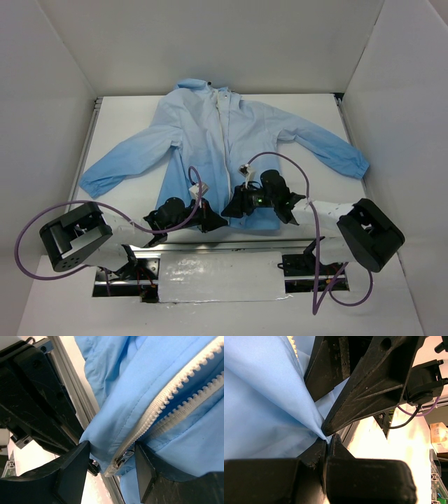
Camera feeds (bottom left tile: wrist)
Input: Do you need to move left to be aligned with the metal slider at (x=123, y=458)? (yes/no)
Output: no
